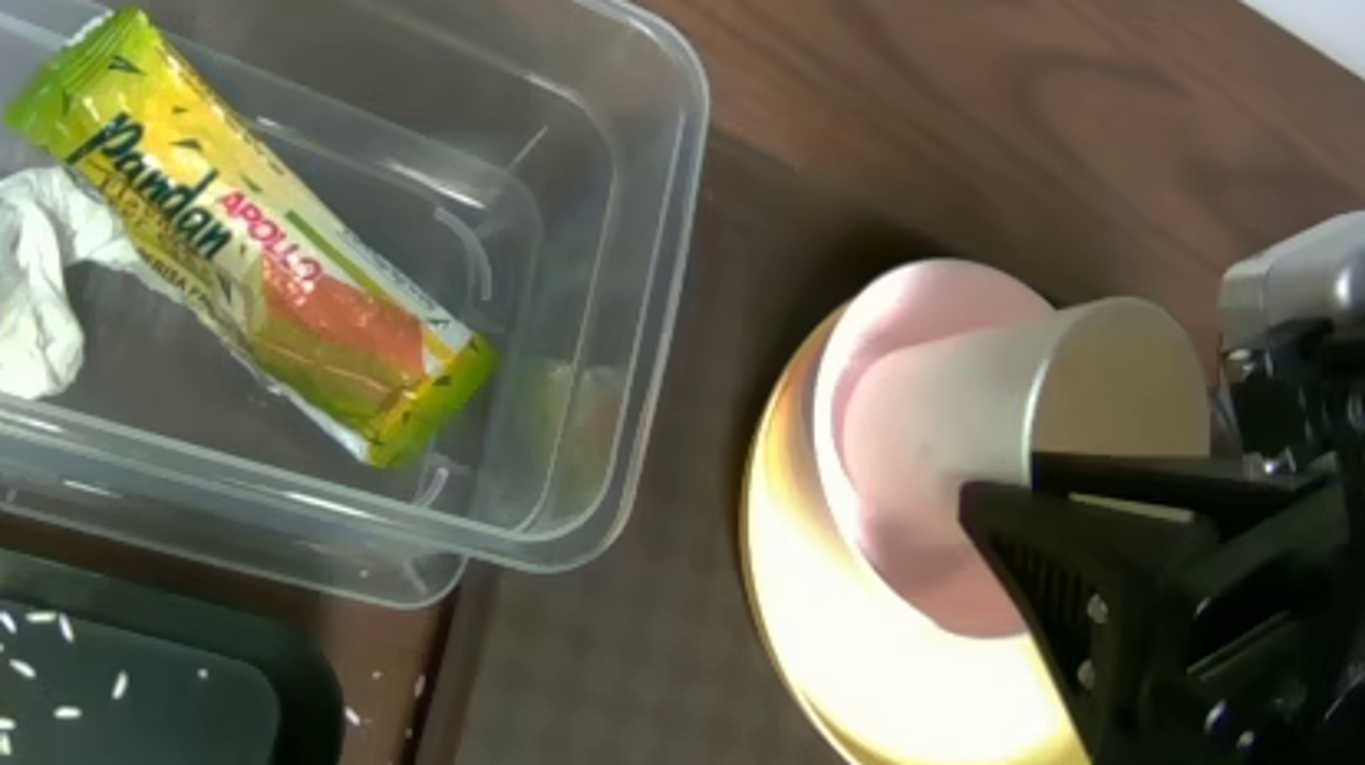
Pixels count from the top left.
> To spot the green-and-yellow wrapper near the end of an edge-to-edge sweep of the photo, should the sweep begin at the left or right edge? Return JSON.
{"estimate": "right"}
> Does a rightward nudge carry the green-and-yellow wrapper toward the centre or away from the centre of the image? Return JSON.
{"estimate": "toward the centre"}
